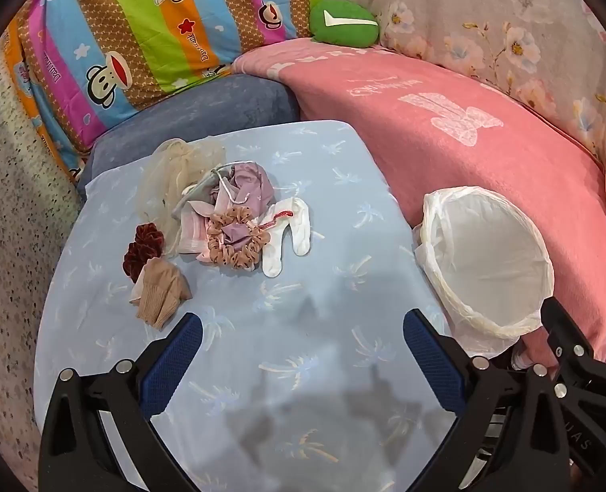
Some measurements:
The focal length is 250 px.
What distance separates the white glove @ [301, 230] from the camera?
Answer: approx. 30.1 cm
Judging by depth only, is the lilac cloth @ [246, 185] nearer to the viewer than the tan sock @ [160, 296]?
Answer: no
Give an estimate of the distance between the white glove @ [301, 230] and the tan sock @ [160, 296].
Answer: approx. 18.9 cm
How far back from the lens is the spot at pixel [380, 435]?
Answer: approx. 17.4 cm
